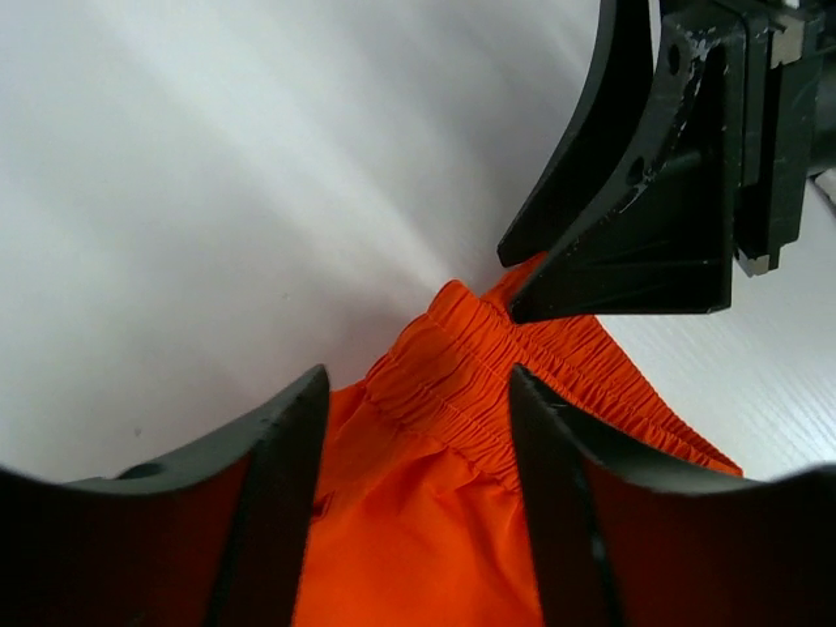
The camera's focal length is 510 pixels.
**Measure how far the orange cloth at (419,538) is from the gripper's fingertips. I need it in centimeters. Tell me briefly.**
Around 7.2 cm to the orange cloth.

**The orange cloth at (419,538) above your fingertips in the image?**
No.

